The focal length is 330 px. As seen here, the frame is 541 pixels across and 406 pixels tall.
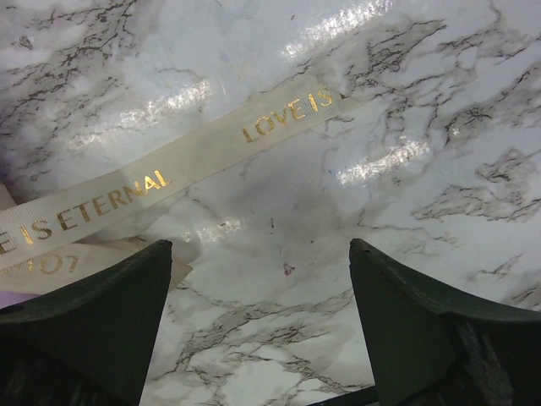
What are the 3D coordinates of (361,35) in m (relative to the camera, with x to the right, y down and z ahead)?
(0.044, -0.084, 0.163)

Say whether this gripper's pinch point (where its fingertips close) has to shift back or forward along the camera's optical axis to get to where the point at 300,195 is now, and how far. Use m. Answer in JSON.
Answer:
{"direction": "forward", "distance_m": 0.039}

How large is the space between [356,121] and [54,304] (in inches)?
6.02

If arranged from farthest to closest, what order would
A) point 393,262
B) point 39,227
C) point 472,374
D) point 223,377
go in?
1. point 223,377
2. point 39,227
3. point 393,262
4. point 472,374

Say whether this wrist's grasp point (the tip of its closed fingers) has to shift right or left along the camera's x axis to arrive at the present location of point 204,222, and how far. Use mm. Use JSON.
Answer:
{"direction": "left", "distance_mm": 34}

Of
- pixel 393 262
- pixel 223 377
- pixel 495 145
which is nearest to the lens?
pixel 393 262

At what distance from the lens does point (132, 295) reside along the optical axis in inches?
4.26

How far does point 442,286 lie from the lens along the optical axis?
91mm

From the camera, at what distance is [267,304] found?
211 mm

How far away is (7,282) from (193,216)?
0.092m

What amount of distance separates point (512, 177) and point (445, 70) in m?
0.073

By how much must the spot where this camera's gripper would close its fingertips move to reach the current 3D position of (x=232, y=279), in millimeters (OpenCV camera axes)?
(-19, 26, 56)

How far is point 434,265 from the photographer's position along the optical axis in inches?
7.96

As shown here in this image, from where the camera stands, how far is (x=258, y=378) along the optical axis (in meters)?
0.230

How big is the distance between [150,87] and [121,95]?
1.6 centimetres

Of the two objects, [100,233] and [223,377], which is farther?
[223,377]

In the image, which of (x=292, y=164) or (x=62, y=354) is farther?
(x=292, y=164)

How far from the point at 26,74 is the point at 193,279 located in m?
0.142

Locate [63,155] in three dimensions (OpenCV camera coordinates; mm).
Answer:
(-116, -27, 182)

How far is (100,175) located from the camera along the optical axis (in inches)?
7.29

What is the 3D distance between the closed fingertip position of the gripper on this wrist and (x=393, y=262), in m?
0.059

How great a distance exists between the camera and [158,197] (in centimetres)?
18.6

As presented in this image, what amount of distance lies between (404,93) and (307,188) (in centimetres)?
7.1

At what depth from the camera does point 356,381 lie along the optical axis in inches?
9.07

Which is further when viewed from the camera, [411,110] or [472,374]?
[411,110]

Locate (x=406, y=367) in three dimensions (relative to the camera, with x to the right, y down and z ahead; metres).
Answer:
(0.036, 0.044, 0.088)

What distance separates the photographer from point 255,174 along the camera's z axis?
18.5 cm
